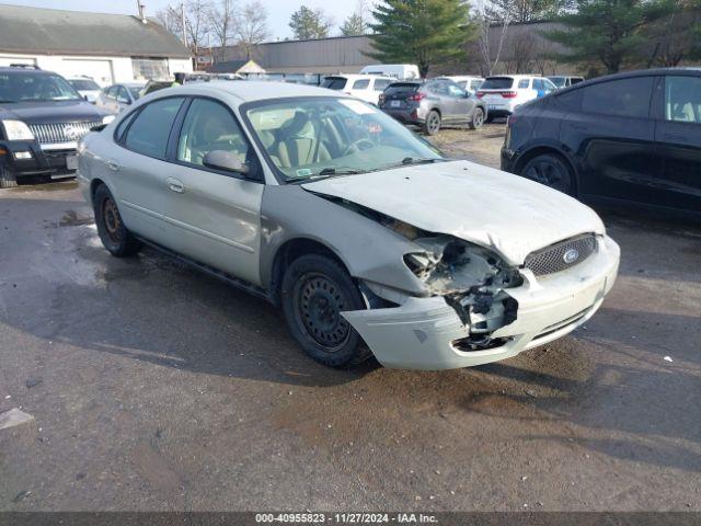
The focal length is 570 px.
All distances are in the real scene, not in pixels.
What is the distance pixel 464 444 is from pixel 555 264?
1136 mm

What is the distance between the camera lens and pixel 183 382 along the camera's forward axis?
3.49 meters

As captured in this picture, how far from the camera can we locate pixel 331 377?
3521 mm

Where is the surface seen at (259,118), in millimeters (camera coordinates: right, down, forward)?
(-652, -1026, 4047)

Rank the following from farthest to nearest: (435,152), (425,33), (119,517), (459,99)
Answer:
1. (425,33)
2. (459,99)
3. (435,152)
4. (119,517)

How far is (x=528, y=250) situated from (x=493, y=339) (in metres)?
0.50

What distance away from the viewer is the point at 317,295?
3.53 m

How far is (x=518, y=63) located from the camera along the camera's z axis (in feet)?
131

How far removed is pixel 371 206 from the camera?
317 cm

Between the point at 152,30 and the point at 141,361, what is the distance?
50.5m

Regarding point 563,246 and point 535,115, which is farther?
point 535,115

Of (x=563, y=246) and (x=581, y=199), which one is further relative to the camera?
(x=581, y=199)

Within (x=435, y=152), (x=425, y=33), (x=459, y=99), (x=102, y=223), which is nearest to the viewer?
(x=435, y=152)

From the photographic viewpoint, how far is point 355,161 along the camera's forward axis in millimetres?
4031

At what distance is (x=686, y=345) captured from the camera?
385 cm

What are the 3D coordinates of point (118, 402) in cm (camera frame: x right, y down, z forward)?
(-135, 81, 330)

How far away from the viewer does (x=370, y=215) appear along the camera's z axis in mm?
3242

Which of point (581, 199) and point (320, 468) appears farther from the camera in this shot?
point (581, 199)

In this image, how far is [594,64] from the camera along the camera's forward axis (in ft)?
107

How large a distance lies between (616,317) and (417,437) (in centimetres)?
222

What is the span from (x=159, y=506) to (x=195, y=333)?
5.74 feet

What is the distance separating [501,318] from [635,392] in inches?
42.4

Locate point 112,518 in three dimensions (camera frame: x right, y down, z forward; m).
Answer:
(-1.02, 1.09, 2.43)
